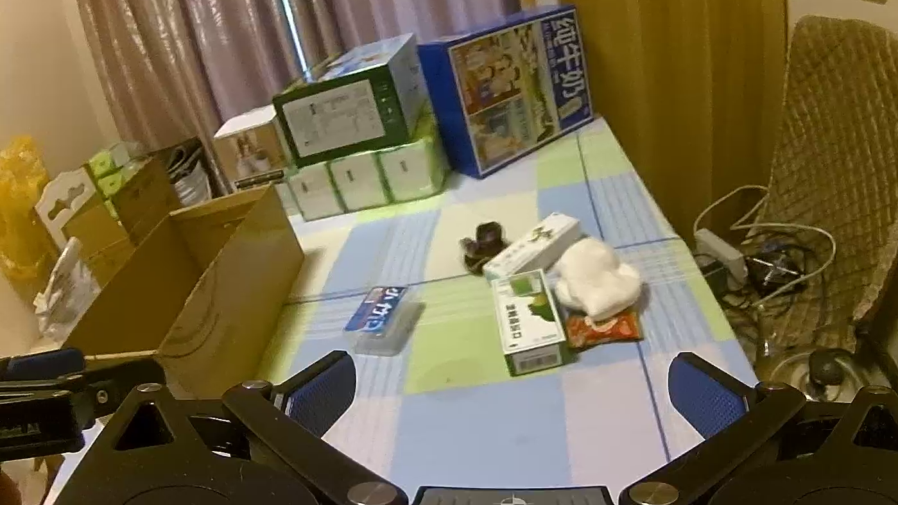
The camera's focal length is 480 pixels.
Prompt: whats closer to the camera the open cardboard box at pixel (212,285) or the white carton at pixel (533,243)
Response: open cardboard box

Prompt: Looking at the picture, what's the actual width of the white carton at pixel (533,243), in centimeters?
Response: 5

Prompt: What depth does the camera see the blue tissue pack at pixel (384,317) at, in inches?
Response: 19

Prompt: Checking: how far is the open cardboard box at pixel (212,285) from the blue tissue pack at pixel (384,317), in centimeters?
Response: 19

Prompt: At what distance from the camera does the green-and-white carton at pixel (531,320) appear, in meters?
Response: 0.44

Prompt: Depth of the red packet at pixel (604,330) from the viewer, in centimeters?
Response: 44

